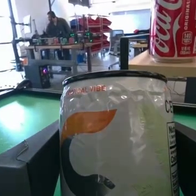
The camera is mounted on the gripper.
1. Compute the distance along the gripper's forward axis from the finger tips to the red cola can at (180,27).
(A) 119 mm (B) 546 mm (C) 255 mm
(A)
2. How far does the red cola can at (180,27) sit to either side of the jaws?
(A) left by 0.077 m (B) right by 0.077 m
(B)
